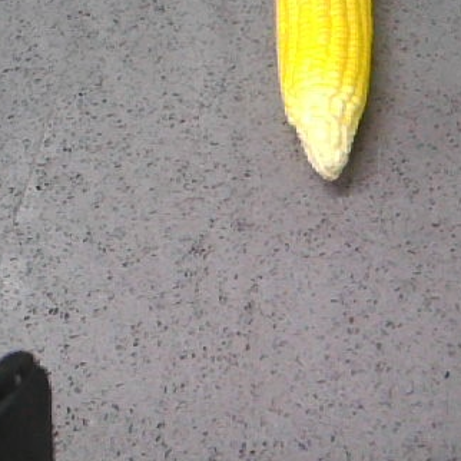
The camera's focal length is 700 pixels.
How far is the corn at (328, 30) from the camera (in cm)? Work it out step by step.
Physical size ≈ 4.4 cm
Edges: (277, 33), (371, 29)
Apparent size = sqrt((371 - 277)^2 + (33 - 29)^2) = 94 px
Distance from the camera = focal length * physical size / apparent size = 700 * 4.4 / 94 = 32.8 cm
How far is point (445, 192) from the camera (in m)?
0.318
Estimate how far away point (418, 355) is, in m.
0.273
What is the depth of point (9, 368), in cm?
10.4
